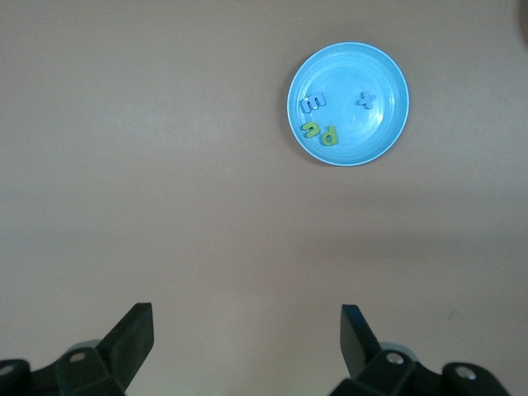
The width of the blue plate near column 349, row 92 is 0.20 meters.
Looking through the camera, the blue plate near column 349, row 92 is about 0.54 meters away.
